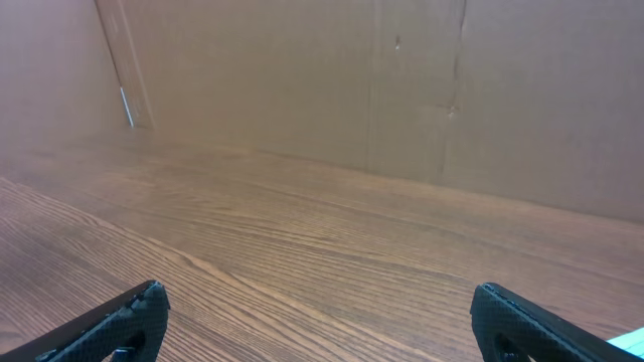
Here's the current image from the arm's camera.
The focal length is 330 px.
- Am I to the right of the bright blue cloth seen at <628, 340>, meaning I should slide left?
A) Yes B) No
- B)
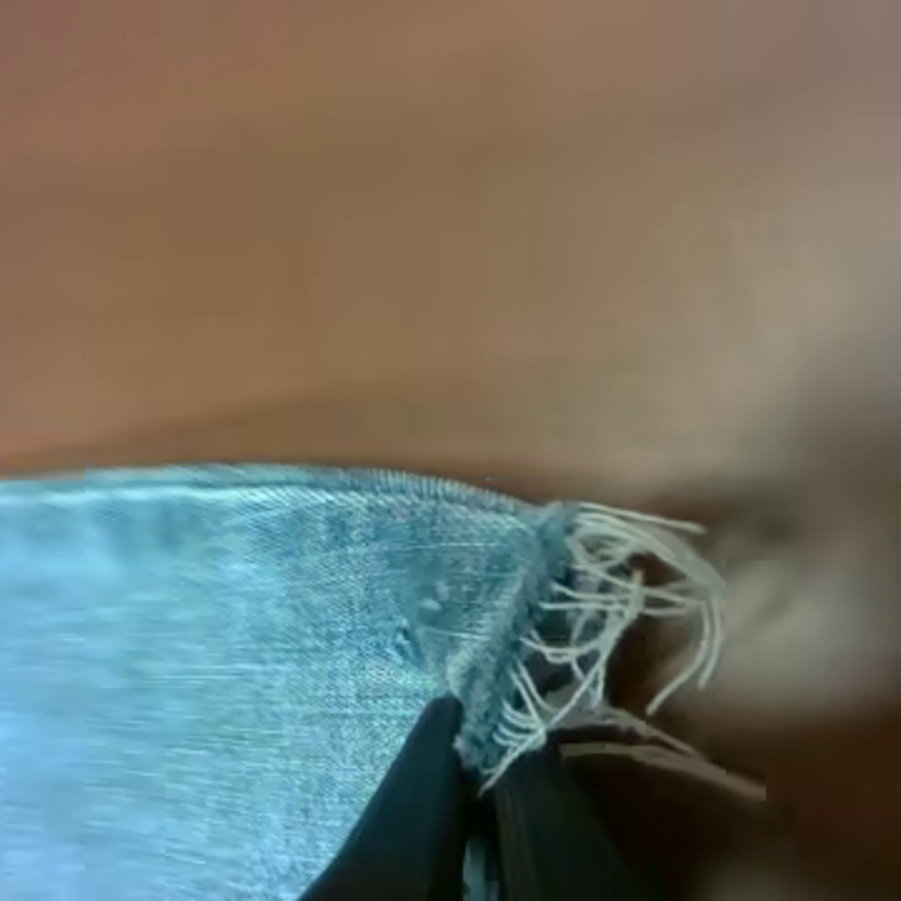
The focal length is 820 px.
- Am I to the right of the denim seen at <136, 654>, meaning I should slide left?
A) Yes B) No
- A)
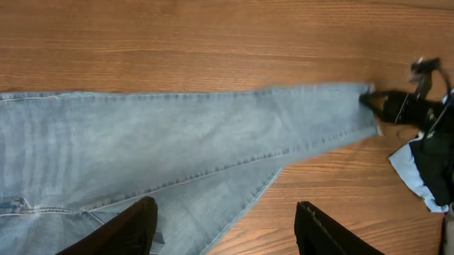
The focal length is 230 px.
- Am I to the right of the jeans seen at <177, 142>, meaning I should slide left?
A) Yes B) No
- A)
